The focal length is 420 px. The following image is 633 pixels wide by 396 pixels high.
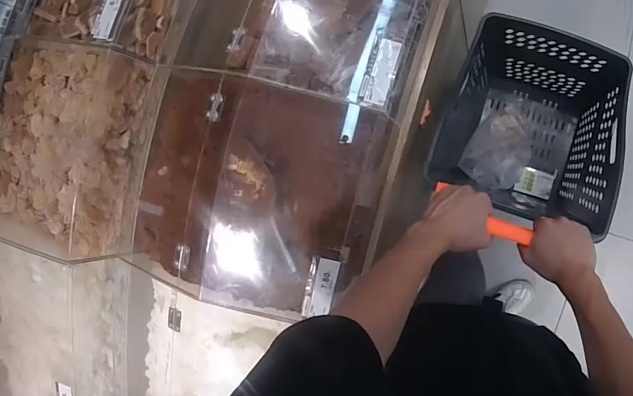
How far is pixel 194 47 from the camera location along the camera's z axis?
0.768 metres

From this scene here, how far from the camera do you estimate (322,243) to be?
0.632 meters

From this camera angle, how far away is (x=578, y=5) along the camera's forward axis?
124.6 cm

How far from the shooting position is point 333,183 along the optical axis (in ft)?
2.056

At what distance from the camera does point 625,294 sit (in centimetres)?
116.3

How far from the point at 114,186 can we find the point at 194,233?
192 mm

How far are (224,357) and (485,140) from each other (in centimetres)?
86.9

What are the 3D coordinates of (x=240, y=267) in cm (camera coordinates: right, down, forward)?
(-12.1, 10.4, 64.7)

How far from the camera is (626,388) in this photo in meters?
0.304

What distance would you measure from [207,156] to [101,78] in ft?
0.790

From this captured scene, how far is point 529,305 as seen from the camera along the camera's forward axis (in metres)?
1.169

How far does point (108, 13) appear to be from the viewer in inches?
22.57

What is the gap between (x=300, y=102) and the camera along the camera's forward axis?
628 mm

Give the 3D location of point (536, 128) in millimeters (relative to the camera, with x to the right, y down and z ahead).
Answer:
(669, -232, 1175)

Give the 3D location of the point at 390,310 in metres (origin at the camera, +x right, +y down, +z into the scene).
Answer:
(0.072, 0.112, 0.408)

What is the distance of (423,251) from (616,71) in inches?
28.59
